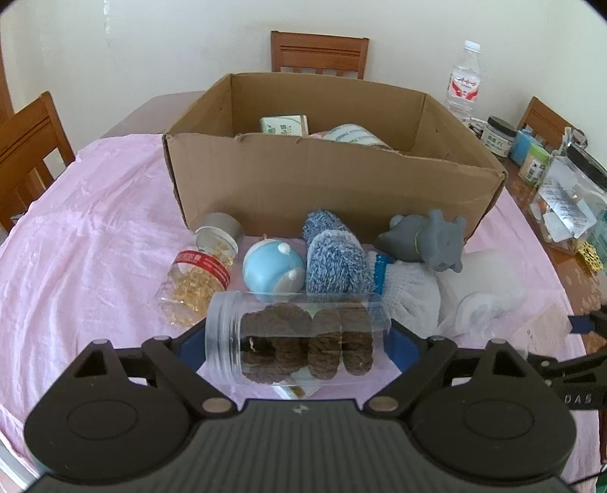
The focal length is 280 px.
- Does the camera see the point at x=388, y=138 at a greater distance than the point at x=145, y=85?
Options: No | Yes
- No
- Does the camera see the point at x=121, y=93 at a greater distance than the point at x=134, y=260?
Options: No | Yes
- Yes
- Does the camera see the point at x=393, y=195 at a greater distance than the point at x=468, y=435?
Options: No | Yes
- Yes
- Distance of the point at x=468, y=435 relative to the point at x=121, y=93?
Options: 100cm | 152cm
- 152cm
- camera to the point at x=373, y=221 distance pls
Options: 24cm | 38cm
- 24cm
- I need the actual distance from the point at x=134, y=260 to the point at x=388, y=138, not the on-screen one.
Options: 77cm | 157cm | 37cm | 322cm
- 37cm
